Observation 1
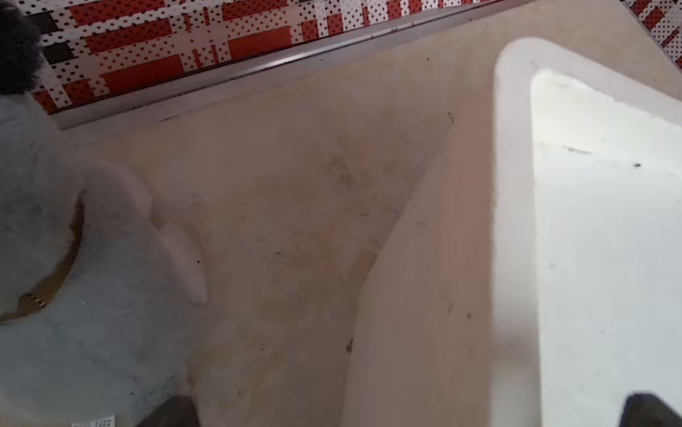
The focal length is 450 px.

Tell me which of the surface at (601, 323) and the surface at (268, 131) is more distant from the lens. The surface at (268, 131).
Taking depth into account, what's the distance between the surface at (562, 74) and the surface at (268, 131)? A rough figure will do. 332 millimeters.
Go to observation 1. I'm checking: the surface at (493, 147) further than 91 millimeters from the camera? Yes.
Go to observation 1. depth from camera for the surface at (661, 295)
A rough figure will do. 156 millimeters.
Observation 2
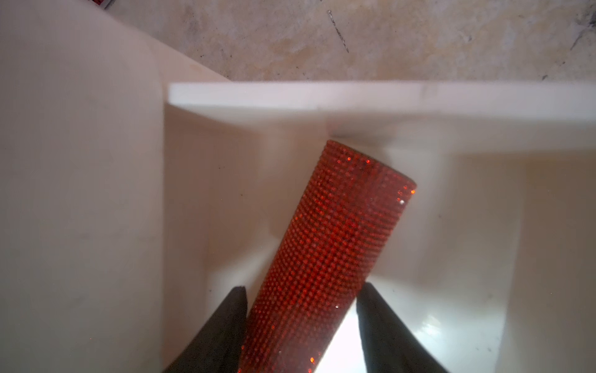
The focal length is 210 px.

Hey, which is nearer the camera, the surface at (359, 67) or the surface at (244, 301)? The surface at (244, 301).
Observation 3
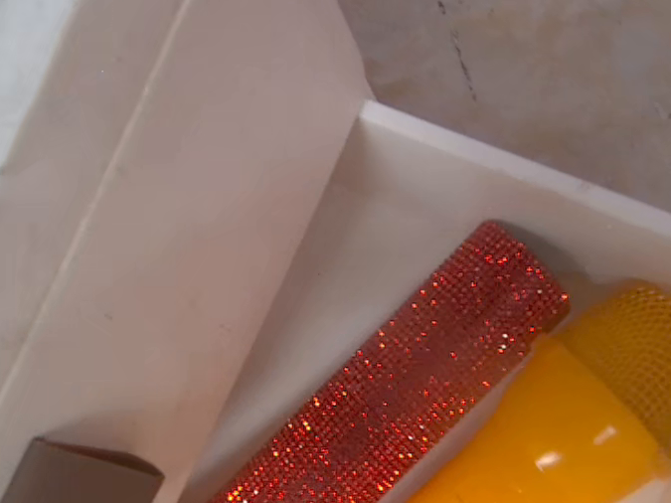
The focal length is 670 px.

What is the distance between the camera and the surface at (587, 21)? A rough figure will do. 364 millimeters.
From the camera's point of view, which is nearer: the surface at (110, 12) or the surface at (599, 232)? The surface at (110, 12).
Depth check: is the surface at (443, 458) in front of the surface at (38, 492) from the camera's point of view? No.
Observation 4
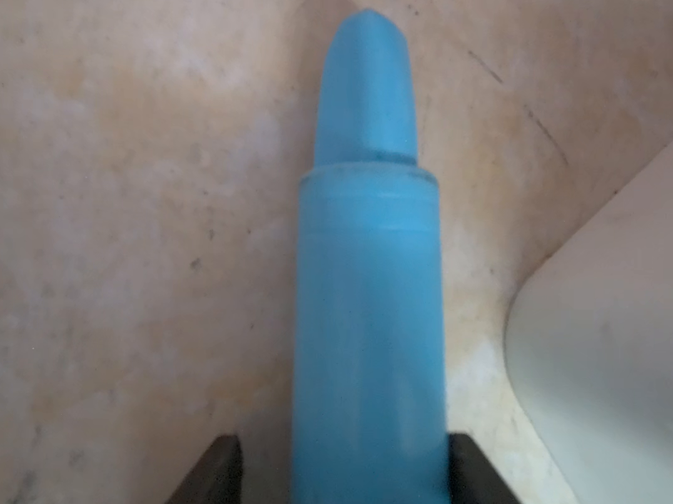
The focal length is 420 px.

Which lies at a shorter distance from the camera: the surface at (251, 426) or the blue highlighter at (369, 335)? The blue highlighter at (369, 335).
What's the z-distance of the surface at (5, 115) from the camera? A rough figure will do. 91 millimeters.
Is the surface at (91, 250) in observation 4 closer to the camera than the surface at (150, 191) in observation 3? Yes.
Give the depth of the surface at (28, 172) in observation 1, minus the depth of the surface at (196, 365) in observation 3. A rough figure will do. 40 millimeters.
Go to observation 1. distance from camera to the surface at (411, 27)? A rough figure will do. 522 millimeters.
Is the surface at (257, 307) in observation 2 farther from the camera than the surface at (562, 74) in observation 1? No.
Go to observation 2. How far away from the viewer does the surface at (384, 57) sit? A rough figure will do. 178 millimeters.
